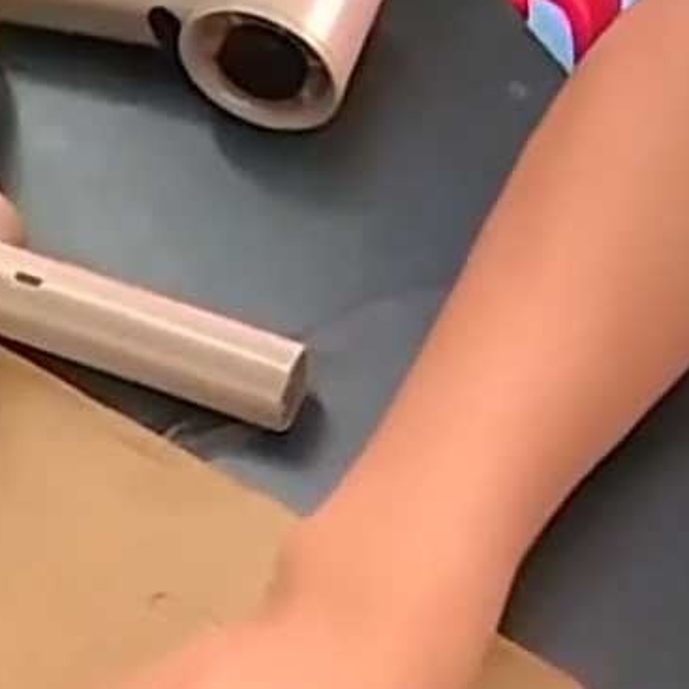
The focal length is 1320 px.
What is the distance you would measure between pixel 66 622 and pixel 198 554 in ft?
0.14

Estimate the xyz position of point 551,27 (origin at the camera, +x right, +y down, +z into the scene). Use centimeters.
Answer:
(15.7, -24.0, 100.9)

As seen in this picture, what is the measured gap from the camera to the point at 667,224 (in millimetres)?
372

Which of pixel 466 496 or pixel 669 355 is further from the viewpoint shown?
pixel 669 355

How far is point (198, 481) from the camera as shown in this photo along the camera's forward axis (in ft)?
1.31

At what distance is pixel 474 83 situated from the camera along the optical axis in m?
0.48

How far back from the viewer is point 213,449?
0.41 metres

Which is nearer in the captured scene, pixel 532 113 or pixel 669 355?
pixel 669 355

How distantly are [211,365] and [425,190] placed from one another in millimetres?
114

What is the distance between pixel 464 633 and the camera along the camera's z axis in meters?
0.33

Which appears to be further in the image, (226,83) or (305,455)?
(226,83)

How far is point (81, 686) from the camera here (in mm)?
379

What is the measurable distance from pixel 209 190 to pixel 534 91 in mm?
121

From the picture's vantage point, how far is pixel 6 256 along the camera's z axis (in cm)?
40.7

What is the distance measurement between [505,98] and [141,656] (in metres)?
0.23

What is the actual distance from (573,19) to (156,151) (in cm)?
61.3

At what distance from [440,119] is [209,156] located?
8.5 cm

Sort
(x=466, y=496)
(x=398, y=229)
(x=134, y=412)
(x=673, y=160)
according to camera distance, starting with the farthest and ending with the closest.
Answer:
(x=398, y=229) > (x=134, y=412) > (x=673, y=160) > (x=466, y=496)

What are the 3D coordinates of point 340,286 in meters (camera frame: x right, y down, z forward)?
(-0.001, -0.020, 0.446)

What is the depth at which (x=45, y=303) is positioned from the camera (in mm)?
400

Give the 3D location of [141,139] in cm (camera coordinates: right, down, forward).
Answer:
(-7.4, -7.5, 48.5)

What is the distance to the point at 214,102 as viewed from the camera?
468 millimetres

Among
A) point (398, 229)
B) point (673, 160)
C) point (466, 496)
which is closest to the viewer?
point (466, 496)
